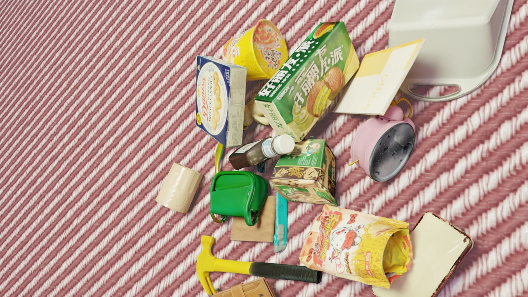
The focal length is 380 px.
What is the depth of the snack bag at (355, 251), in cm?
65.8
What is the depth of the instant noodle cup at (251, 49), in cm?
90.7
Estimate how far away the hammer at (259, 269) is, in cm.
80.1
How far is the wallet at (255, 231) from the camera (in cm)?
84.3
